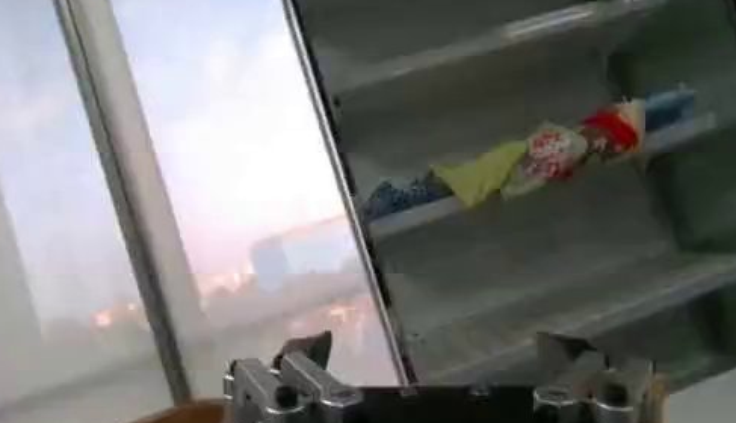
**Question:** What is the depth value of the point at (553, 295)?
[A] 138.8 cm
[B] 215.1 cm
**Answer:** [A]

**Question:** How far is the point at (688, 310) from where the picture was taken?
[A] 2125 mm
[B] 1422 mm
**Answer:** [B]

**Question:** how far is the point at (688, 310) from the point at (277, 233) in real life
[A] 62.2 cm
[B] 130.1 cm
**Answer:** [B]

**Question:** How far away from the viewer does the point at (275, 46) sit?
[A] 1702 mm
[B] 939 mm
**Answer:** [A]

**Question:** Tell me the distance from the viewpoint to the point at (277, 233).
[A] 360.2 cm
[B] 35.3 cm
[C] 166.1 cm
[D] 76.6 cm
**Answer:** [C]

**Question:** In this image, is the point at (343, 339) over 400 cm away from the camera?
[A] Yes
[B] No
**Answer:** [B]

